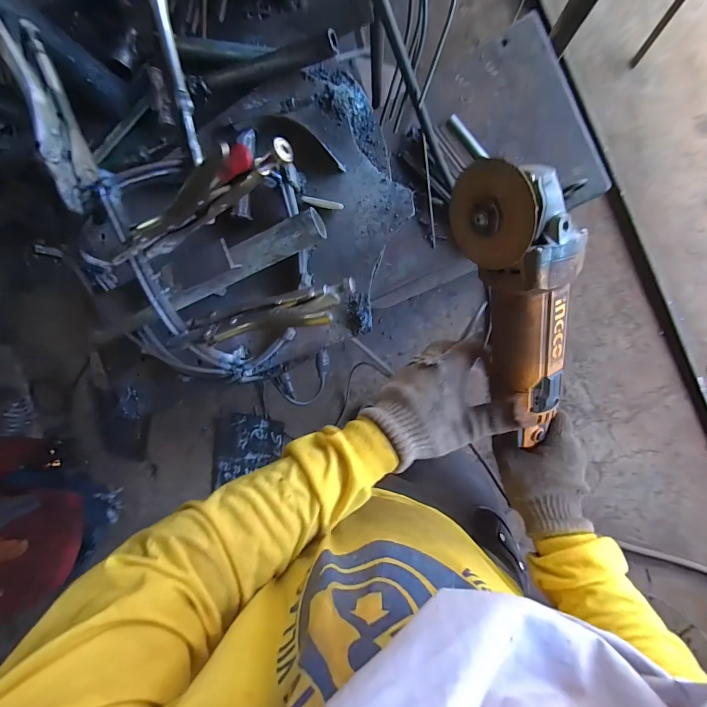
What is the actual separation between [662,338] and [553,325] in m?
1.020

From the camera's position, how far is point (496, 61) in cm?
62.8

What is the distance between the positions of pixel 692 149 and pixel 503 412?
1246 millimetres

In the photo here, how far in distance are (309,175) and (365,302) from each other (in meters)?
0.152

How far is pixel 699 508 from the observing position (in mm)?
1080

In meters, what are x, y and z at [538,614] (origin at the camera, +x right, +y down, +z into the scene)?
(0.097, 0.137, 0.195)

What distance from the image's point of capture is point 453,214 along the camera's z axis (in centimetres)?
31.1

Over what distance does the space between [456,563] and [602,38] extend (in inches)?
55.41

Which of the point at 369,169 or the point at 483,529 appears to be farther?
the point at 483,529

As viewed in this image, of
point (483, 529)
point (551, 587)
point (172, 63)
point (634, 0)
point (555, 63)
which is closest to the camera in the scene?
point (172, 63)

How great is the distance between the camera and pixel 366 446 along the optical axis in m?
0.319

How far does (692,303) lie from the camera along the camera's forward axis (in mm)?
1070

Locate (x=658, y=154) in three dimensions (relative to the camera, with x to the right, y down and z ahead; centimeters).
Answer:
(85.0, -55.4, 103.1)

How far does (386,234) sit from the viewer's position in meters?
0.384

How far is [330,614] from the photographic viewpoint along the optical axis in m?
0.225

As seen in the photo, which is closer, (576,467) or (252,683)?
(252,683)

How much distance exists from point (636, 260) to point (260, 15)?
43.90 inches

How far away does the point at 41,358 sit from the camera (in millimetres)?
1538

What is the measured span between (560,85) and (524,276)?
0.532m

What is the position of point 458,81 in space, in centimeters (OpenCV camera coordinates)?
(18.4, -47.5, 64.5)

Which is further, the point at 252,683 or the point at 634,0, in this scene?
the point at 634,0

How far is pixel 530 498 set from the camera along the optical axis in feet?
1.288

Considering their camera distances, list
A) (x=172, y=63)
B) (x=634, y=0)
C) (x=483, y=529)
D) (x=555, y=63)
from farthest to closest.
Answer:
1. (x=634, y=0)
2. (x=555, y=63)
3. (x=483, y=529)
4. (x=172, y=63)
